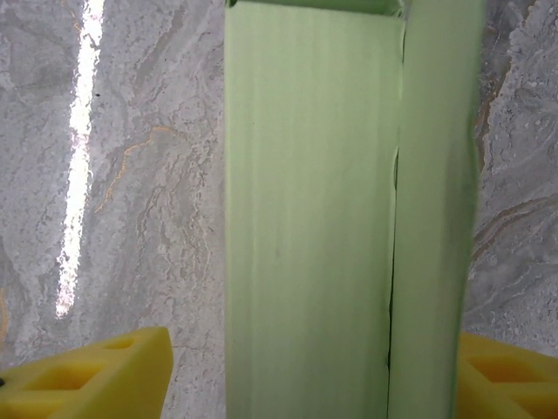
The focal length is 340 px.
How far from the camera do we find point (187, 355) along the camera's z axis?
18.2 centimetres

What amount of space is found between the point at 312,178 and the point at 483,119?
15.9 centimetres

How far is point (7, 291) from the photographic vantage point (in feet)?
0.549

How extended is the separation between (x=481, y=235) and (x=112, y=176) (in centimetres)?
20.3

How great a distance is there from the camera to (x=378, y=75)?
0.242 feet

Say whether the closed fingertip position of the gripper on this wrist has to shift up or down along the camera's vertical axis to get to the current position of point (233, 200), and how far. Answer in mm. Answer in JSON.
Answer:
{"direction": "up", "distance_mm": 37}

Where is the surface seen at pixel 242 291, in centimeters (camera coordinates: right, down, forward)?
(-0.8, 1.7, 7.3)

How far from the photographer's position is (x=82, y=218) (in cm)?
16.7

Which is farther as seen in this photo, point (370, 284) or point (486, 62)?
point (486, 62)

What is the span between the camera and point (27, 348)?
0.172 metres

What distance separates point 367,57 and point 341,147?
0.020 m

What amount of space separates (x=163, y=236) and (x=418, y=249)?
0.453 ft

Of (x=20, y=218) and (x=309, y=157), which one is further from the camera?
(x=20, y=218)

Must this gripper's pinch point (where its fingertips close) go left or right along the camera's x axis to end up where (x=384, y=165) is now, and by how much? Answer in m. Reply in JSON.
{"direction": "right", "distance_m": 0.022}

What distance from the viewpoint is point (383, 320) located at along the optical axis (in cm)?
7.5

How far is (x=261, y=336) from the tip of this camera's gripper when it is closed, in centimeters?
2.1

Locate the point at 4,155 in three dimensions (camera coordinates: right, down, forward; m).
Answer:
(-0.130, -0.026, 0.160)

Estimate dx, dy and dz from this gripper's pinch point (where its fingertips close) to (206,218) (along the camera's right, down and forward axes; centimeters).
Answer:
(-3.9, -3.1, 8.1)

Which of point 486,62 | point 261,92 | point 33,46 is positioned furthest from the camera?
point 486,62

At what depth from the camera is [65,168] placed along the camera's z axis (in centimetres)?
16.4

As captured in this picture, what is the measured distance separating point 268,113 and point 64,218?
0.469ft

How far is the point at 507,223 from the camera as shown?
195mm

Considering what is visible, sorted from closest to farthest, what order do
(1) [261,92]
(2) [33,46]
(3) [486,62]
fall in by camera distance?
(1) [261,92] → (2) [33,46] → (3) [486,62]

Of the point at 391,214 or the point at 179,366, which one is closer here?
the point at 391,214

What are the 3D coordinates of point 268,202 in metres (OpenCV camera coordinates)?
(-0.003, -0.002, 0.073)

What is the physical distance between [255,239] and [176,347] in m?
0.137

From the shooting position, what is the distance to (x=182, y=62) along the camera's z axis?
0.164 meters
